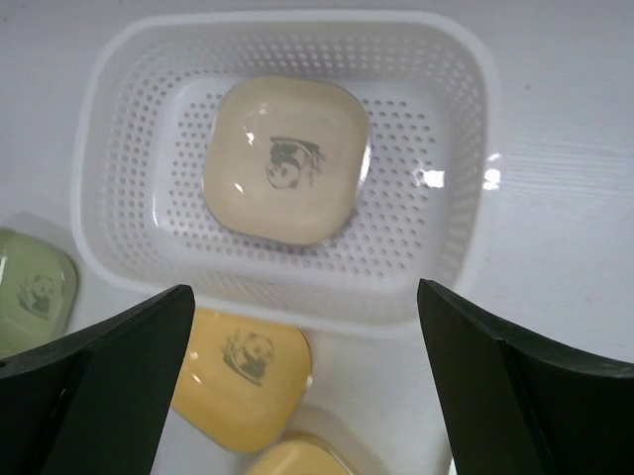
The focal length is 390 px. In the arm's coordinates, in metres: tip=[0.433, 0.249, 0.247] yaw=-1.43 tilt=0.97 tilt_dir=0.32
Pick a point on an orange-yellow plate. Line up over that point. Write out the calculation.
Orange-yellow plate: at (243, 376)
Where the gripper would land: (376, 277)
Error right in the image ≈ -0.138 m
Error up in the image ≈ -0.099 m
Image right, in the arm's axes = (cos(yaw), sin(yaw)) = (cos(-1.43), sin(-1.43)) = (0.140, -0.990)
Image up, in the arm's axes = (-sin(yaw), cos(yaw)) = (0.990, 0.140)
Move = error right × image right + error up × image up = -0.138 × (0.140, -0.990) + (-0.099) × (0.990, 0.140) = (-0.117, 0.123) m
New position = tip + move = (0.433, 0.249) + (-0.117, 0.123) = (0.316, 0.372) m
Length of the move = √((-0.117)² + 0.123²) = 0.170 m
Lined up already (within 0.02 m)? 0.170 ≥ 0.02, so no
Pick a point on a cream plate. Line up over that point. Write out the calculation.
Cream plate: at (285, 158)
Where the gripper would land: (376, 277)
Error right in the image ≈ -0.080 m
Error up in the image ≈ 0.113 m
Image right, in the arm's axes = (cos(yaw), sin(yaw)) = (cos(-1.43), sin(-1.43)) = (0.140, -0.990)
Image up, in the arm's axes = (-sin(yaw), cos(yaw)) = (0.990, 0.140)
Move = error right × image right + error up × image up = -0.080 × (0.140, -0.990) + 0.113 × (0.990, 0.140) = (0.101, 0.095) m
New position = tip + move = (0.433, 0.249) + (0.101, 0.095) = (0.534, 0.344) m
Length of the move = √(0.101² + 0.095²) = 0.139 m
Lined up already (within 0.02 m)? 0.139 ≥ 0.02, so no
